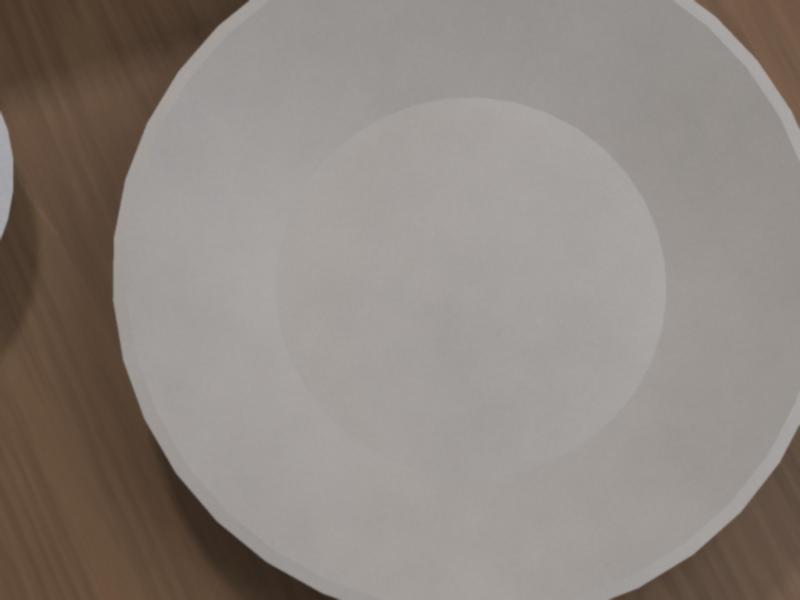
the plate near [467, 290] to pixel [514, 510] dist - 54 mm
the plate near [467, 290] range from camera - 528 mm
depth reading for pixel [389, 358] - 525 mm
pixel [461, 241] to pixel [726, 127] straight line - 67 mm
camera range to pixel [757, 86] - 518 mm
